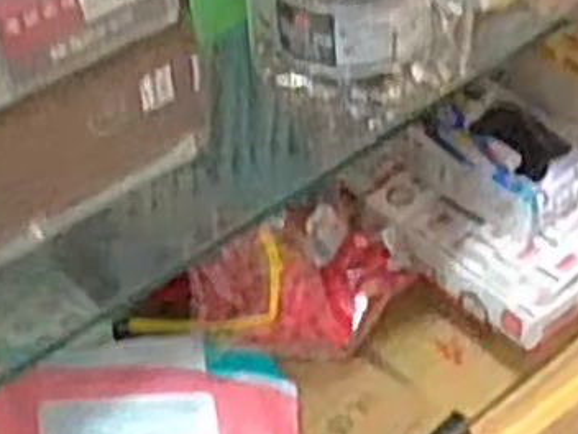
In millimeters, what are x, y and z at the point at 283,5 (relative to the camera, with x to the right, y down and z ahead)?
(-2, -85, 479)

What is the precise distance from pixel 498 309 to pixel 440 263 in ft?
0.168

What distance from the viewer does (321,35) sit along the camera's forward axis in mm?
475

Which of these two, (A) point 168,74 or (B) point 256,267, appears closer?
(A) point 168,74

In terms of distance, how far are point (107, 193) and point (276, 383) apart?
25.3cm

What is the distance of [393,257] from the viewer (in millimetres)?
734

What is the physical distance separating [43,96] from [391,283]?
0.360 metres

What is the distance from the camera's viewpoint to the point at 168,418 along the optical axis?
0.648 metres

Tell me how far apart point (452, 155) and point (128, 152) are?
335 millimetres

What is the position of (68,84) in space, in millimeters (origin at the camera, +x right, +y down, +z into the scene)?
(-77, -46, 417)

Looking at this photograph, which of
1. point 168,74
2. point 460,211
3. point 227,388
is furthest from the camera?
point 460,211

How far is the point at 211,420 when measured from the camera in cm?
65.0

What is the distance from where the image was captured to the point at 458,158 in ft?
2.438

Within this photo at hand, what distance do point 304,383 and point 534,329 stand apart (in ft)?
0.517

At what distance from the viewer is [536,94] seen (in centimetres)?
79.6

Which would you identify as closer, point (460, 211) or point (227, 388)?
point (227, 388)

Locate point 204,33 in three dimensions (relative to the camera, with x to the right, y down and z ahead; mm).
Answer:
(-36, -79, 513)

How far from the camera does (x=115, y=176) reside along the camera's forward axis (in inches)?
18.06

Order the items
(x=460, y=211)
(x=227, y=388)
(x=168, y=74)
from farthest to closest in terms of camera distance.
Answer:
1. (x=460, y=211)
2. (x=227, y=388)
3. (x=168, y=74)

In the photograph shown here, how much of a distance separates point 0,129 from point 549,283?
0.411 m

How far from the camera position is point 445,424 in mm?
710

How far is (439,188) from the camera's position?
76.8 centimetres
